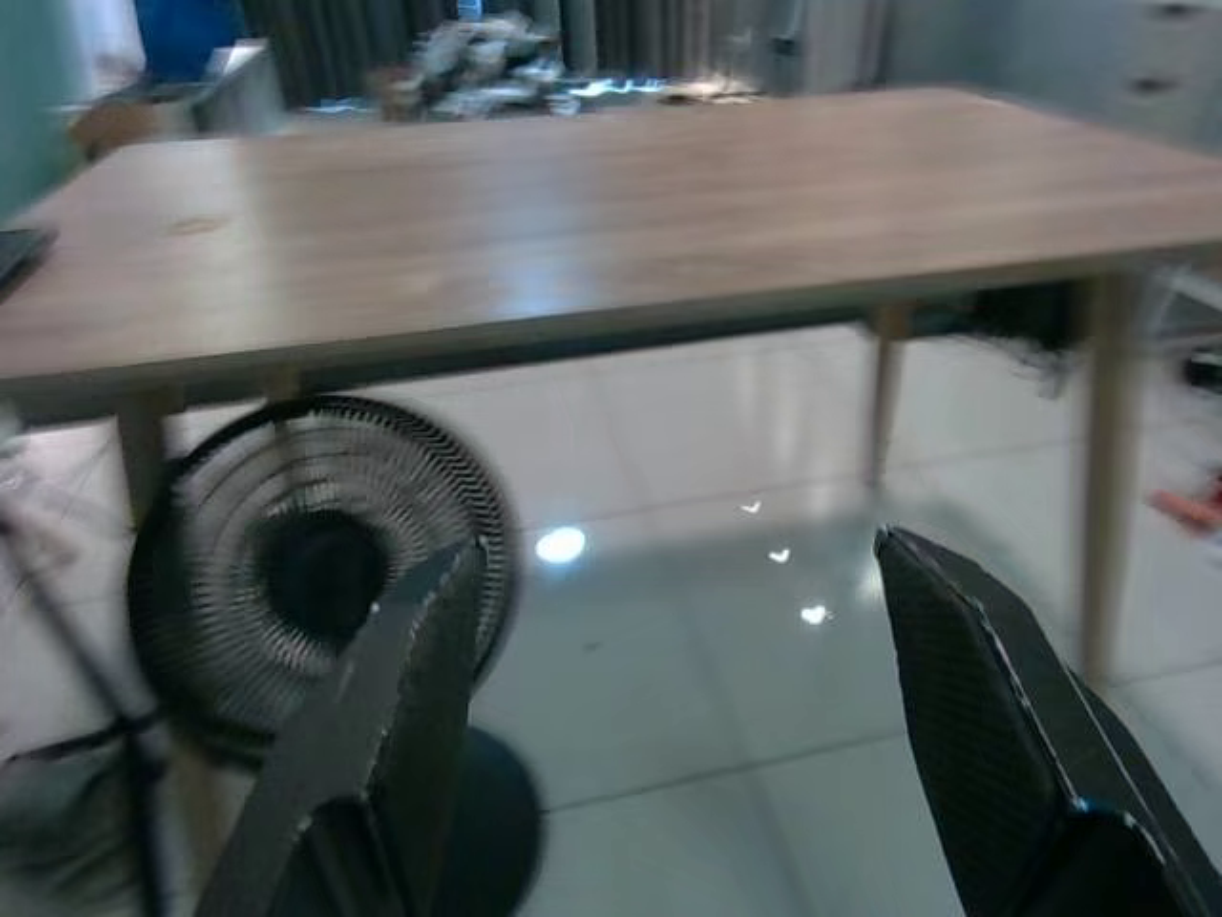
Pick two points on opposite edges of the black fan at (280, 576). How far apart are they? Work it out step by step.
Real size ~ 27.3 cm
Edge pixels: (133, 634), (498, 493)
Size in the image = sqrt((498 - 133)**2 + (634 - 493)**2) = 391 px
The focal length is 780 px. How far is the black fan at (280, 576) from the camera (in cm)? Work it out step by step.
Depth = focal length * real size / size in the image = 780 * 27.3 / 391 = 54.5 cm
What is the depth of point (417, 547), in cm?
58.2
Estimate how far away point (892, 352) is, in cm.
111.0
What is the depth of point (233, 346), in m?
0.421
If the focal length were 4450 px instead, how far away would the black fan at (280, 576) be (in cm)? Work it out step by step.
Depth = focal length * real size / size in the image = 4450 * 27.3 / 391 = 310.7 cm
